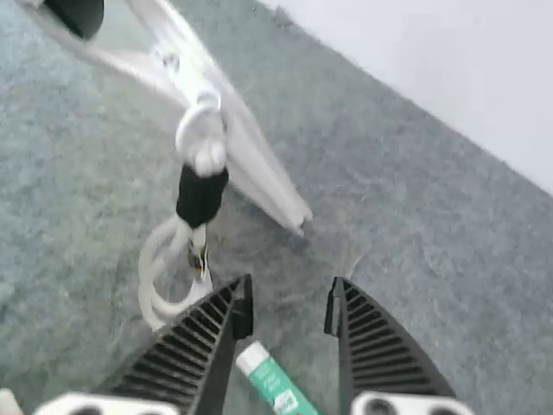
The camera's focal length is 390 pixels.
Along the viewing direction, how far away is the glue stick at [269, 384]? Answer: The glue stick at [269, 384] sits about 244 millimetres away.
does the camera sit more than 50 millimetres from point [384, 360] Answer: Yep.
Estimate the distance between the camera and point [524, 53]. Answer: About 330 millimetres from the camera.
From this vantage point, how far off is point [519, 399]? Answer: 267 millimetres, roughly.
Which of these two is further from the camera: point [240, 237], point [493, 58]? Answer: Point [493, 58], it's more distant.
Under 170 millimetres from the camera, point [454, 287]? Answer: Nope.
